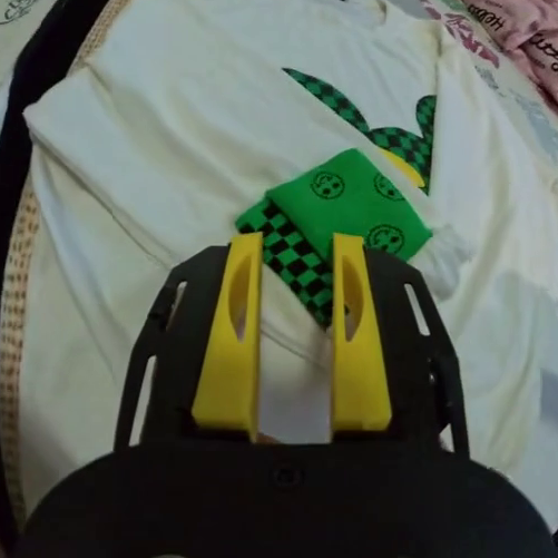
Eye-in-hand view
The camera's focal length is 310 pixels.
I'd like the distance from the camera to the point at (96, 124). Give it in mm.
223 mm
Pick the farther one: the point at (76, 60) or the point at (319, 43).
The point at (319, 43)
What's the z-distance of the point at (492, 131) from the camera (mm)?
380 mm
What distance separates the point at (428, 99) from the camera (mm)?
364 mm
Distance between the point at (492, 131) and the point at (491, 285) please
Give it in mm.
274 mm
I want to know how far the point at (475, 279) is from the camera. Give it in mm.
286 mm
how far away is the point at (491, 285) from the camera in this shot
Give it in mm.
289 mm
